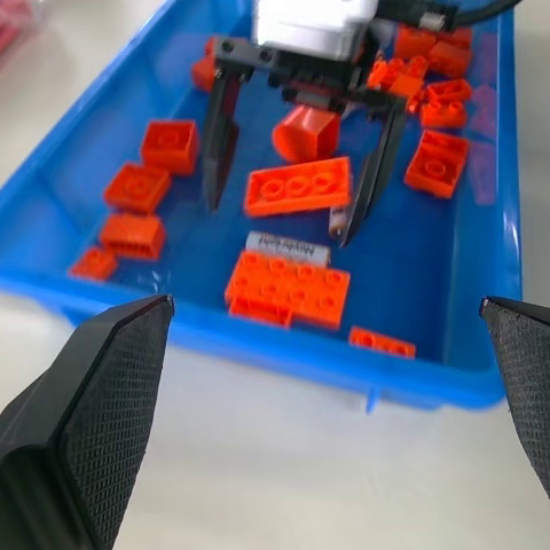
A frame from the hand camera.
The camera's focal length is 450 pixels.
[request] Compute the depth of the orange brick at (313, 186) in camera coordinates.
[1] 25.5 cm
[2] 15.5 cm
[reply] [1]
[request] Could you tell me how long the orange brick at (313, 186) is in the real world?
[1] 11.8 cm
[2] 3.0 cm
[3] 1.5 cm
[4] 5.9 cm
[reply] [4]
